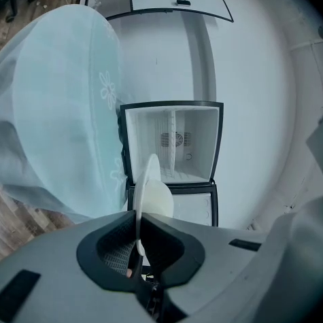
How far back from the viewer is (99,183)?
0.26m

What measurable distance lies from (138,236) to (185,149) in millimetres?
630

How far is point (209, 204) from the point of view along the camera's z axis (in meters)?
0.48

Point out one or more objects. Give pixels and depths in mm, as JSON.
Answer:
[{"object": "fridge", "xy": [173, 145], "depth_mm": 502}]

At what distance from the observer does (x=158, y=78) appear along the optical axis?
0.79m

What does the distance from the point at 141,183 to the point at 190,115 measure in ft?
1.99

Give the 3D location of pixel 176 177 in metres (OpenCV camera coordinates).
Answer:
(0.082, 0.088, 0.559)

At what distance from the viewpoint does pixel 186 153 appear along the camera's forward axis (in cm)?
69.1

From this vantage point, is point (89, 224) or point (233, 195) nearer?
point (89, 224)

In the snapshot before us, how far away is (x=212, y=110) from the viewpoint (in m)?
0.44

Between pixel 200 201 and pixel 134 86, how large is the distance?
1.02 m

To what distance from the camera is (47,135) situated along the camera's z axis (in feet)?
0.30

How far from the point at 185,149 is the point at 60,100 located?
660mm

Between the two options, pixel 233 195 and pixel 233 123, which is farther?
pixel 233 195

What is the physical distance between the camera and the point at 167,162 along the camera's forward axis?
27.90 inches

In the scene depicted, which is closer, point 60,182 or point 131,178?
point 60,182

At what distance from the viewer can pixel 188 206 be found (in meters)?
0.47

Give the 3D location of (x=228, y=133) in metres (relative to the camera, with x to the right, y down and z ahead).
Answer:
(0.662, -0.265, 0.943)
